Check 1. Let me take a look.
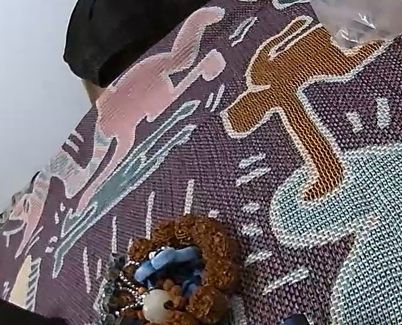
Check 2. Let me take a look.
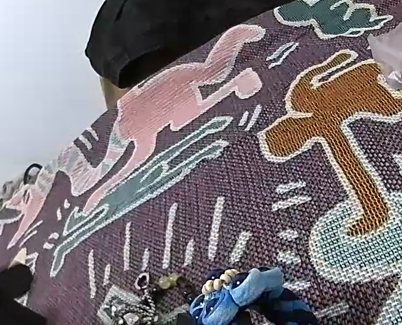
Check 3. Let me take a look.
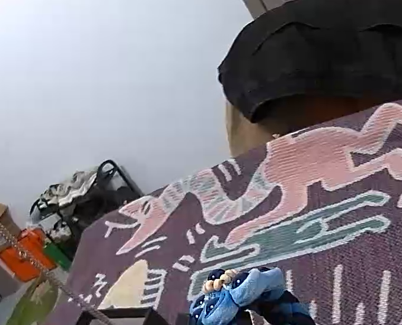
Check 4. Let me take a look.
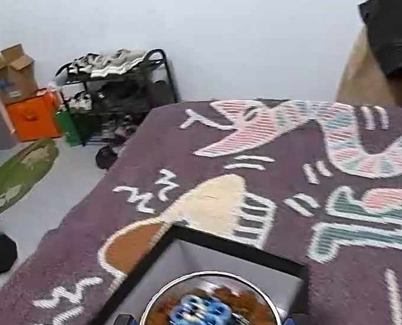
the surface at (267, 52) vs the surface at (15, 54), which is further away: surface at (15, 54)
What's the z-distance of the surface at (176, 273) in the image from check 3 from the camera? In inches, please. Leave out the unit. 16.7
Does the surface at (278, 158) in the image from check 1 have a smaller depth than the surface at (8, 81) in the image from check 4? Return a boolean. True
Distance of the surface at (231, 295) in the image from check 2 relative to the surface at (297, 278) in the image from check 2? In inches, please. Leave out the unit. 3.1
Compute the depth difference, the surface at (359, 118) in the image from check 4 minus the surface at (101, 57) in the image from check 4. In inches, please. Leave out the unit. -58.4
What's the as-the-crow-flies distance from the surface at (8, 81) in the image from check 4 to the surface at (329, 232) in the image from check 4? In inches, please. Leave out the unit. 98.4
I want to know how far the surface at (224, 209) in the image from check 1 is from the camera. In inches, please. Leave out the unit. 9.0
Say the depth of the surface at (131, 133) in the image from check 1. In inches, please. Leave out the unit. 16.6
